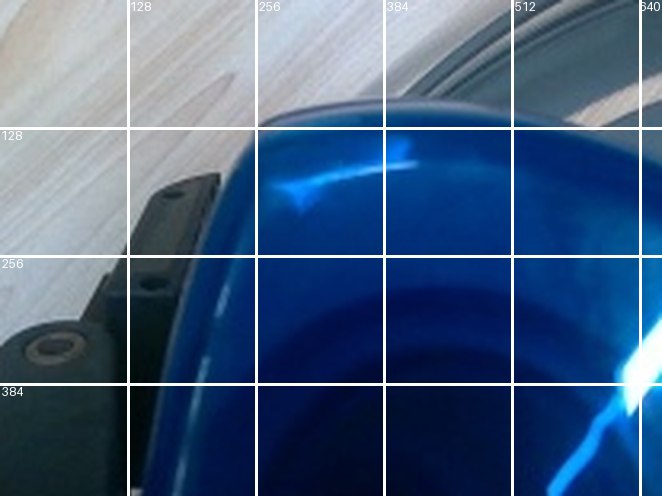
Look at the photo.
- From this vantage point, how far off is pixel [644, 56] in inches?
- about 8 inches
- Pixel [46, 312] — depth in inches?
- about 8 inches
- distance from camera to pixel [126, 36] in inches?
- about 8 inches
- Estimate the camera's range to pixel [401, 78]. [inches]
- about 8 inches
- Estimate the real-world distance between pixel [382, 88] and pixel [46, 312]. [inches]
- about 5 inches
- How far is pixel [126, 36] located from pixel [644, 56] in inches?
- about 6 inches
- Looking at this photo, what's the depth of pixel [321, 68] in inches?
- about 8 inches
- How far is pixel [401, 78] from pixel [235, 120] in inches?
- about 2 inches
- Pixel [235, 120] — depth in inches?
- about 8 inches
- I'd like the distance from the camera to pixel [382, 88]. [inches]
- about 8 inches
